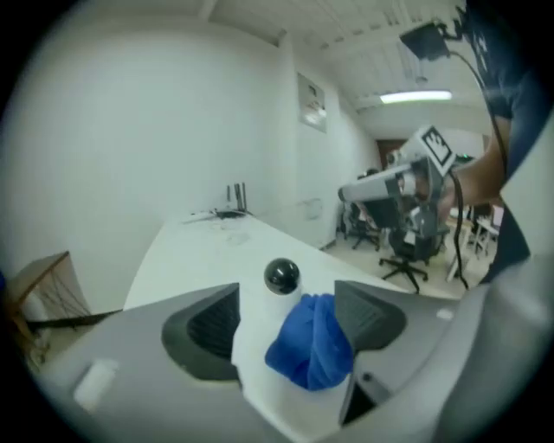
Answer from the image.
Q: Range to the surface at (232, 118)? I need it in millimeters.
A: Approx. 833 millimeters
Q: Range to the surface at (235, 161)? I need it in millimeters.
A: Approx. 956 millimeters
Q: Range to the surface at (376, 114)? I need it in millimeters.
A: Approx. 2085 millimeters
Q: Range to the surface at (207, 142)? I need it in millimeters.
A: Approx. 784 millimeters
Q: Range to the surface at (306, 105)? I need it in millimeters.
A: Approx. 1000 millimeters
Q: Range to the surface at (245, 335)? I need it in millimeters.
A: Approx. 175 millimeters
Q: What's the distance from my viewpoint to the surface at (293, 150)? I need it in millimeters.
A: Approx. 1067 millimeters
